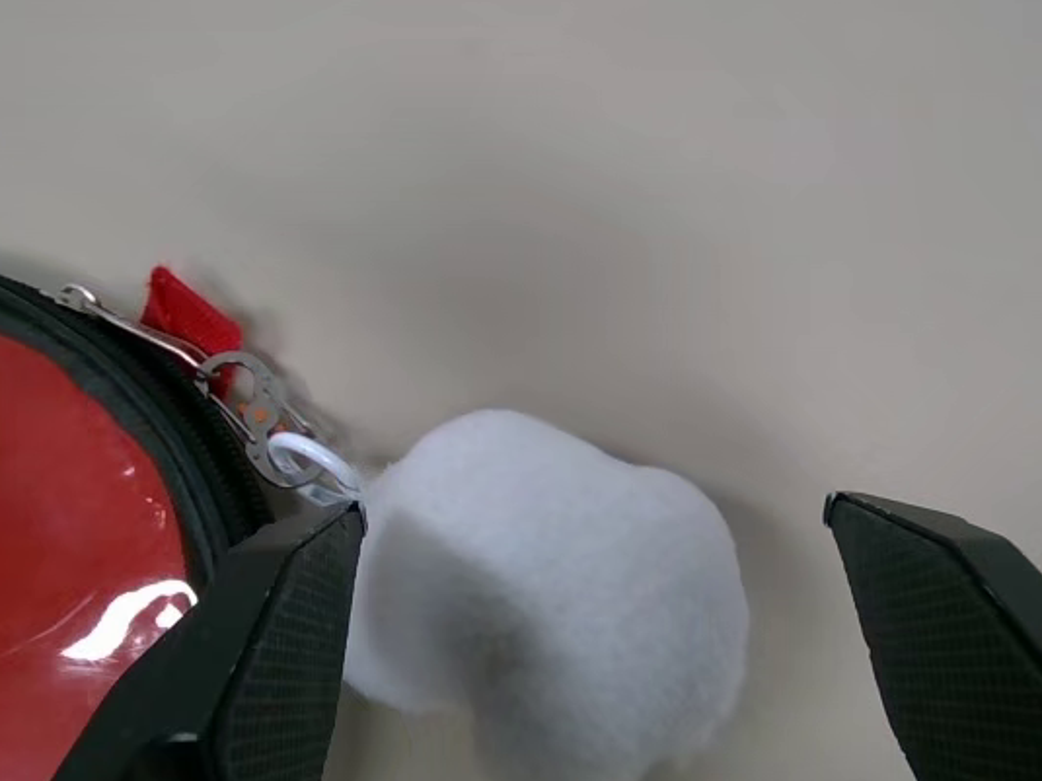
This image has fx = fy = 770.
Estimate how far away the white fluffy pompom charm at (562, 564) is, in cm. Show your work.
Real size: about 5.0 cm
Endpoints: (483, 763), (606, 454)
Size in pixels = sqrt((606 - 483)^2 + (763 - 454)^2) = 333 px
Depth = focal length * real size / size in pixels = 770 * 5.0 / 333 = 11.6 cm
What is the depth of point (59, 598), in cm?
13.8
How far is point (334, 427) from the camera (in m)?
0.156
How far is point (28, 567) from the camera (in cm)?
13.9
